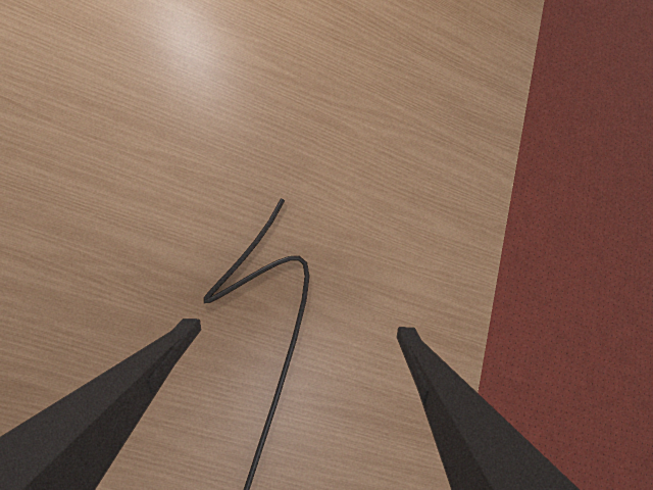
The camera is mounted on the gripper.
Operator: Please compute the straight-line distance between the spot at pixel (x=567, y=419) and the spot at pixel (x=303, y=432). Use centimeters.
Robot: Around 163.9 cm
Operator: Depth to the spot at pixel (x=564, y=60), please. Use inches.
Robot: Around 60.8 in
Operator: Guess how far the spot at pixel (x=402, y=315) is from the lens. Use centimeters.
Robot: Around 23.3 cm
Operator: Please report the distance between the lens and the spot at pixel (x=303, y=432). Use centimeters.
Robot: Around 20.2 cm
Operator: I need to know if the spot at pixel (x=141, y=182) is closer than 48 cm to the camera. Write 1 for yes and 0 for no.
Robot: 1
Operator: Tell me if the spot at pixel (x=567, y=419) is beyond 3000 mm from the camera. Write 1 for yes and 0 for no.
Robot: 0
